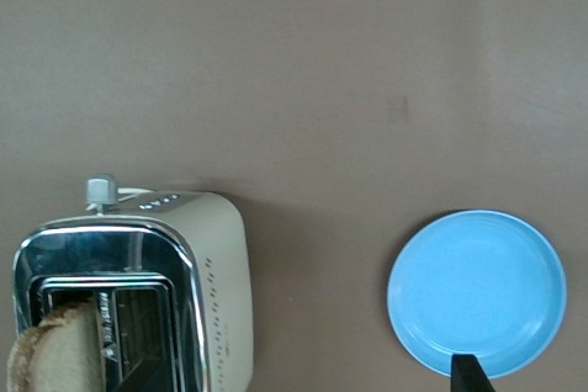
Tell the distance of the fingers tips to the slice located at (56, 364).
Approximately 294 millimetres.

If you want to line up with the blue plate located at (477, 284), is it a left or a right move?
Looks like right.

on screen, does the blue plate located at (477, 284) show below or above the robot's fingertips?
In the photo, the blue plate located at (477, 284) is above the robot's fingertips.

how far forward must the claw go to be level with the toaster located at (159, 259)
I'd say 206 millimetres.

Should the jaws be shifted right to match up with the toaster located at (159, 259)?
no

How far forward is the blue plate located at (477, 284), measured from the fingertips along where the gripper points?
Around 380 millimetres to go.

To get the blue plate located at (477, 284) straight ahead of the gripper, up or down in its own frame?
It's down in the gripper's frame.

